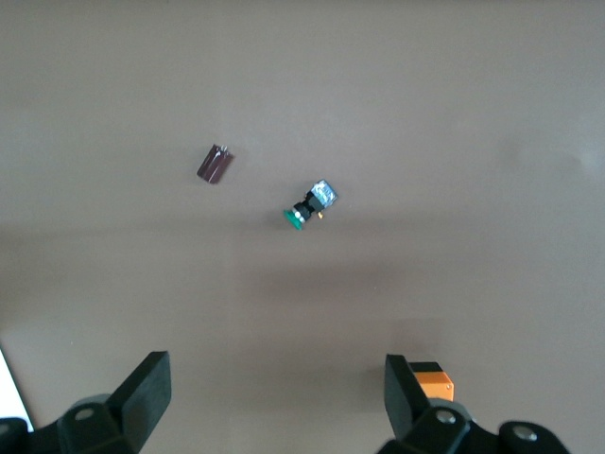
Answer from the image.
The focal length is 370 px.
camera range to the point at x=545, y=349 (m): 0.590
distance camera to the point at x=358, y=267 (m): 0.570
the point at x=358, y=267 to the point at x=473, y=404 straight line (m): 0.308
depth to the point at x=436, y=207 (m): 0.554
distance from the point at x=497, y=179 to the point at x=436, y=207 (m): 0.100
